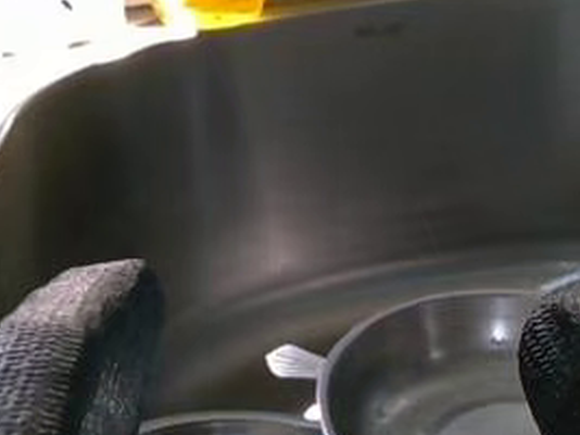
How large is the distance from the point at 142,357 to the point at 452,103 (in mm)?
473

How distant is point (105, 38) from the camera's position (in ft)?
1.640

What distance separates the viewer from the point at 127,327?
3.56 inches

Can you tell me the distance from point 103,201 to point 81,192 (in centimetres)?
1.8

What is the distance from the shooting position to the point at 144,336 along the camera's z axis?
101mm

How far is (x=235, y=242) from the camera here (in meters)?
0.520

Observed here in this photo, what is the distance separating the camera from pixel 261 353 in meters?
0.497

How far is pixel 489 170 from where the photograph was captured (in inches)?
21.97

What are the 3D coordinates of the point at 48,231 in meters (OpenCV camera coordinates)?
(-0.106, 0.006, 0.387)

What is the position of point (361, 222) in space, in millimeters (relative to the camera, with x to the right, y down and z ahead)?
(45, 3, 553)

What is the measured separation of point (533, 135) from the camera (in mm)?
552

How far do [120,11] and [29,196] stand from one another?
0.175 metres

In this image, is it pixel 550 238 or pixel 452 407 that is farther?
pixel 550 238

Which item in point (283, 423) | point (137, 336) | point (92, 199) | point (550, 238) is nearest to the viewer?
point (137, 336)

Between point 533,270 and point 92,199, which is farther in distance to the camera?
point 533,270

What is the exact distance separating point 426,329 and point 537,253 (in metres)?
0.198

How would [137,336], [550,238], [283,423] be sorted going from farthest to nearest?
1. [550,238]
2. [283,423]
3. [137,336]

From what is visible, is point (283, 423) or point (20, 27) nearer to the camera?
point (283, 423)

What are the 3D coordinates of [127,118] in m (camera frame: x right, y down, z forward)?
(-0.087, -0.053, 0.472)

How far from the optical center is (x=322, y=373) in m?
0.342

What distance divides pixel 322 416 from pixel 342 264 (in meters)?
0.234

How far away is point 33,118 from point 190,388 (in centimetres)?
16.1

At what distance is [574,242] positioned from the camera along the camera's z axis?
0.555 m
